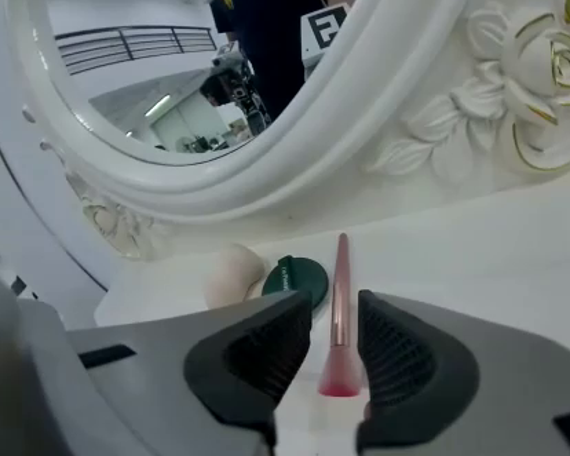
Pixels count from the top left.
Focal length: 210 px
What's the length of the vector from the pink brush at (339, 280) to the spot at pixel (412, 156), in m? Approx. 0.100 meters
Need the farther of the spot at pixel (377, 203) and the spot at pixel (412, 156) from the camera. The spot at pixel (377, 203)
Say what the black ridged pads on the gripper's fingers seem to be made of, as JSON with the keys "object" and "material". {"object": "gripper finger pads", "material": "rubber or soft plastic"}
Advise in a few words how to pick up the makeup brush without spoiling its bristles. Grip it gently by the handle.
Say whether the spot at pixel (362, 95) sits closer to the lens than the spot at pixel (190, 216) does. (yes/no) Yes
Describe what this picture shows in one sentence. A gripper's two dark, ridged fingers reach toward a pink makeup brush, a round dark green item and a pale rounded object on a white surface below an ornate white-framed mirror.
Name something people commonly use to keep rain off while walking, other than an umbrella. A raincoat.
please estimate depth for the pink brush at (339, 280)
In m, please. Approx. 0.144 meters
